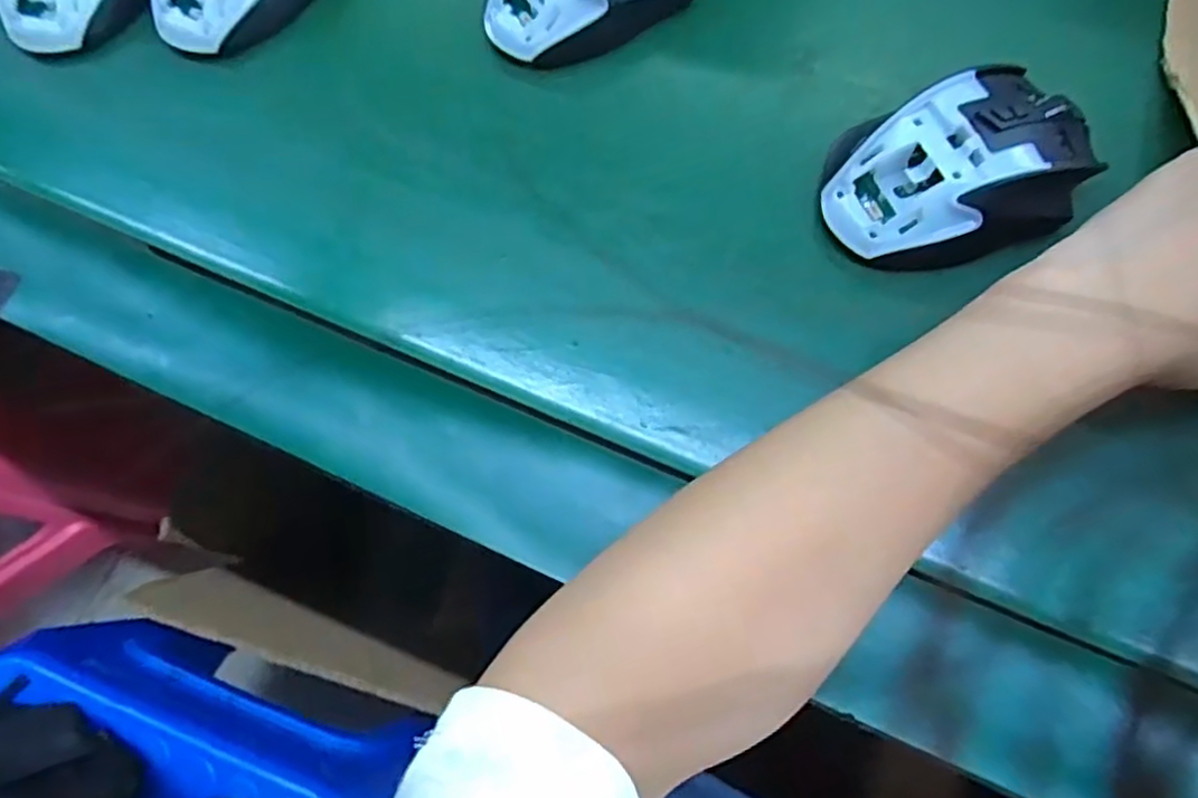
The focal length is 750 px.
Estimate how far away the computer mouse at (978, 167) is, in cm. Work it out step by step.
Edges: (822, 227), (1087, 122)
True span ~ 11.8 cm
Span in pixels = sqrt((1087 - 822)**2 + (227 - 122)**2) = 285 px
Depth = focal length * true span / span in pixels = 750 * 11.8 / 285 = 31.1 cm
